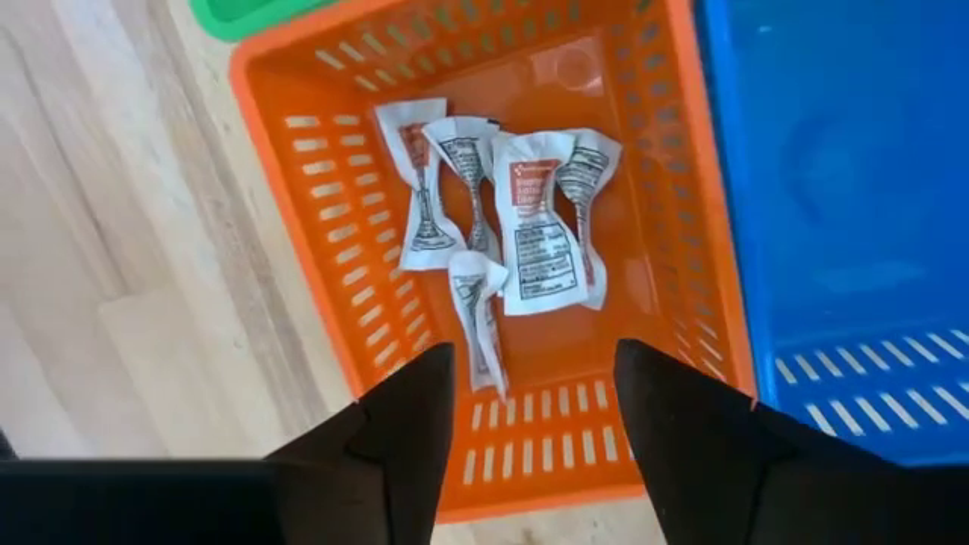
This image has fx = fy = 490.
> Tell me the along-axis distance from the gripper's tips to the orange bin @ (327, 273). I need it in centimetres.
3.7 centimetres.
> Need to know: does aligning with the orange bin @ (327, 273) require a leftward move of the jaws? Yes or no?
Yes.
